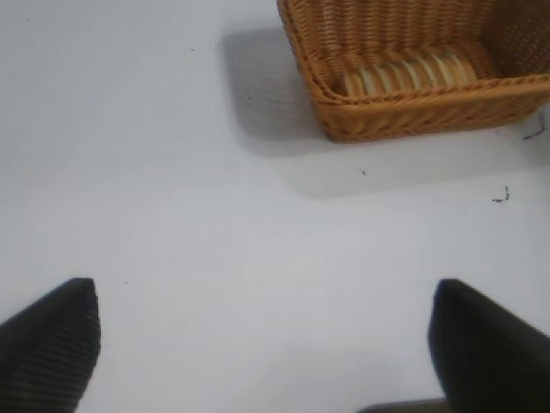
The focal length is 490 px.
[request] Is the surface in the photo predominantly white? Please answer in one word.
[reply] Yes
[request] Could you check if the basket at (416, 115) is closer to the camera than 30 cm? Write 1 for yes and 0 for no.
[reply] 0
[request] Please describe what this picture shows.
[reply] The picture shows a brown woven basket near the upper right of a white surface, with the dark, blurred fingers of a gripper at the lower corners.
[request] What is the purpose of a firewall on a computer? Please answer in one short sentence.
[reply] A firewall monitors network traffic and blocks connections that its rules do not permit.
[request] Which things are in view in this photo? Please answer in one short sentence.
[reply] A brown woven basket, a white surface with some dark marks, and two dark gripper fingers are in view.
